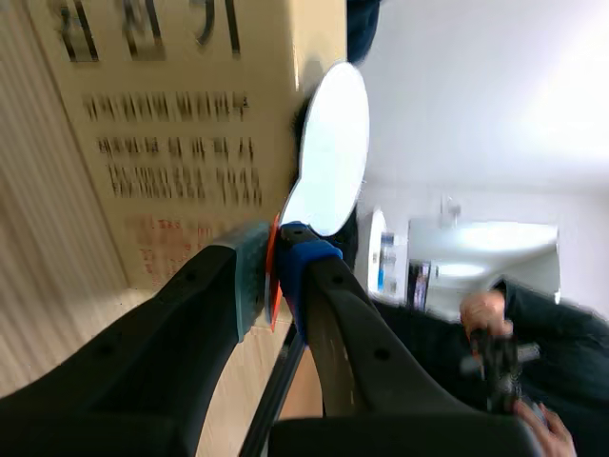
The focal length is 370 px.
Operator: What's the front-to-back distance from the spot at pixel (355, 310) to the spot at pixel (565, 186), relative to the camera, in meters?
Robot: Roughly 2.03 meters.
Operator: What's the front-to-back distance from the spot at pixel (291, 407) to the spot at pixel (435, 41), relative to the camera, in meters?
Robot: Roughly 0.70 meters.
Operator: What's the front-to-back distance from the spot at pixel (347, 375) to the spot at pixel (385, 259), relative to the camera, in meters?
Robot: Roughly 2.45 meters.
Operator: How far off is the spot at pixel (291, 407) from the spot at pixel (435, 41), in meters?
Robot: Around 1.22 meters, point to point.
